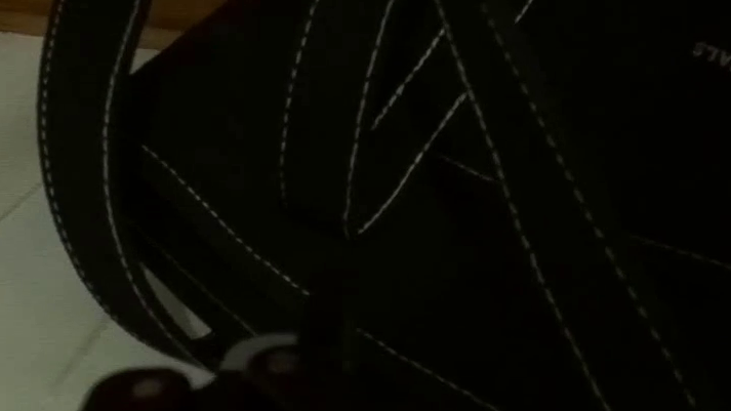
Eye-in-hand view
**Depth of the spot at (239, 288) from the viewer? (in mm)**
250

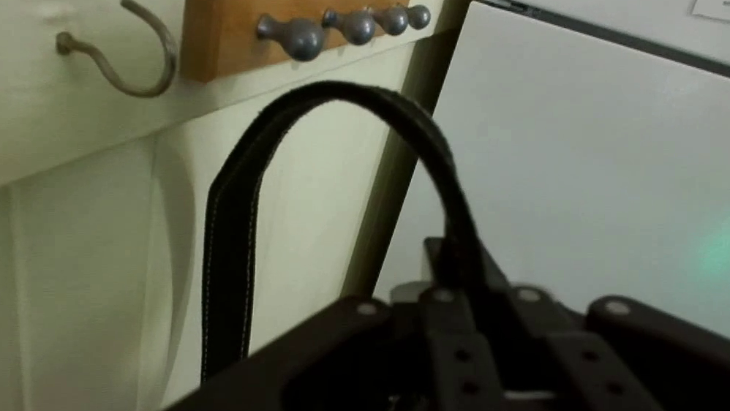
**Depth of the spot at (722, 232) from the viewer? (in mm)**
699

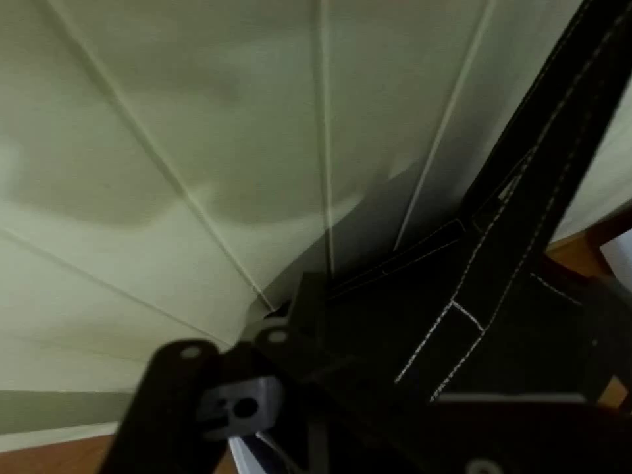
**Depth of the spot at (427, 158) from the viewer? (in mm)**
357

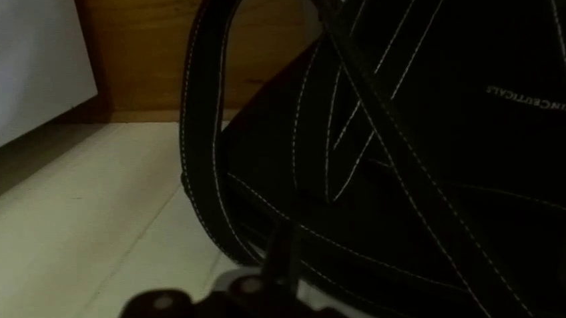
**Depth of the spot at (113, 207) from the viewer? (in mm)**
535

